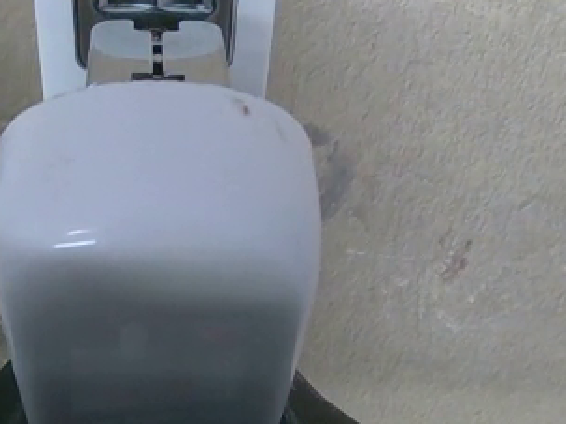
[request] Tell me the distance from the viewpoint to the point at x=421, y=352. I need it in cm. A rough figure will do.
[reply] It's 17 cm away.
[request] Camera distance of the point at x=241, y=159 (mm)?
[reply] Roughly 67 mm from the viewpoint.
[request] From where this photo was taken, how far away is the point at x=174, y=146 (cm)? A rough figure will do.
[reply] 7 cm or so.
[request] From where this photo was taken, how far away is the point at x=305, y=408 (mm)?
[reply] 100 mm.
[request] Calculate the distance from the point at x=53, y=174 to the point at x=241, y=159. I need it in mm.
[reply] Around 15 mm, point to point.
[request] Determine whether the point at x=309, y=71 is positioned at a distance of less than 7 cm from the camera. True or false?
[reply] False
